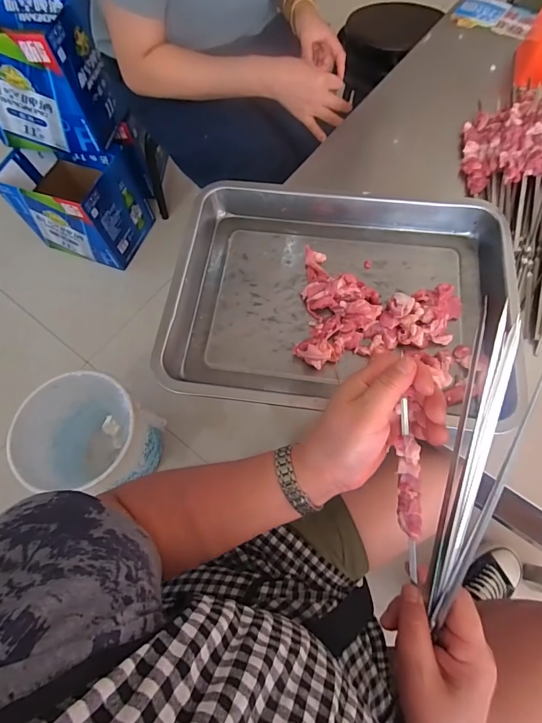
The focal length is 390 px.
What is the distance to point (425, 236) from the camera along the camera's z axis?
50.2 cm

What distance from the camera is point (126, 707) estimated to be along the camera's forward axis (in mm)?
157

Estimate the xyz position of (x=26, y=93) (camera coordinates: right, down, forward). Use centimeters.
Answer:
(-53.7, -58.8, 84.1)

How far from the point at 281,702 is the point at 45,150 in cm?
131.6

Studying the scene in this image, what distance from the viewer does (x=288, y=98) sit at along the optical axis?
2.142ft

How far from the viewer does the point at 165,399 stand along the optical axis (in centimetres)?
95.1

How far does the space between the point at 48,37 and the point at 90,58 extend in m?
0.139

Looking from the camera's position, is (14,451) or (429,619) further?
(14,451)

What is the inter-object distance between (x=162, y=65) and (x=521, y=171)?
58.5 cm

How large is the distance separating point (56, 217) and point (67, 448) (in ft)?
1.999

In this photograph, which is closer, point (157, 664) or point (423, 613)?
point (157, 664)

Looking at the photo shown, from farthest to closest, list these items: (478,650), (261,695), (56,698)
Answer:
1. (478,650)
2. (261,695)
3. (56,698)

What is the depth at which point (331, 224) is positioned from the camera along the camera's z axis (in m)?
0.528

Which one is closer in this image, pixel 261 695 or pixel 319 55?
pixel 261 695

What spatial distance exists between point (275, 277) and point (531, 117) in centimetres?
40.1

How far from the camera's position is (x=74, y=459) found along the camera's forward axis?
0.901 m

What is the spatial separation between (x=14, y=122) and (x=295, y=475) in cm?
111.7

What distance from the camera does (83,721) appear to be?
145mm

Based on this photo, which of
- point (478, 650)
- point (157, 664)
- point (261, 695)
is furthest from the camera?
point (478, 650)

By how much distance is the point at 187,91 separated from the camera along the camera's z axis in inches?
26.30

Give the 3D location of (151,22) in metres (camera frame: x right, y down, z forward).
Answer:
(-0.194, -0.548, 0.614)

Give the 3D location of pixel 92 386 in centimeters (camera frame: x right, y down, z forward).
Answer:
(-41.6, 5.8, 90.8)

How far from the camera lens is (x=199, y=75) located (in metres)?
0.651
